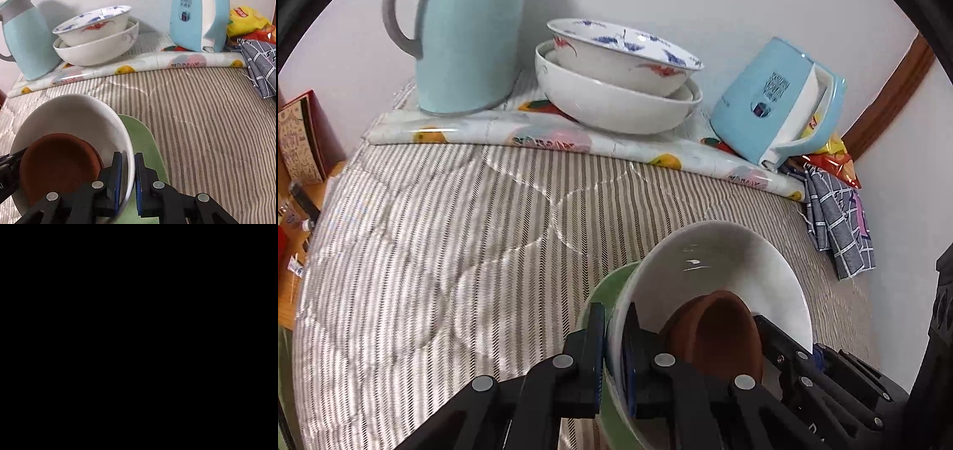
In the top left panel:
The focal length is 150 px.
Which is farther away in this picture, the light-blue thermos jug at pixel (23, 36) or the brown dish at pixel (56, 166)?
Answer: the light-blue thermos jug
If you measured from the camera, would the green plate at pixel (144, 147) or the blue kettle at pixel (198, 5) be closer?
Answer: the green plate
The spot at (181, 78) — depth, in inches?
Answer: about 10.2 inches
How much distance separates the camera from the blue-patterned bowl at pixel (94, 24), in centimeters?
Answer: about 20.7 centimeters
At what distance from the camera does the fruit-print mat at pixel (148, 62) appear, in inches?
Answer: about 10.3 inches
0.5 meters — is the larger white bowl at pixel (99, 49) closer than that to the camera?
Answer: yes
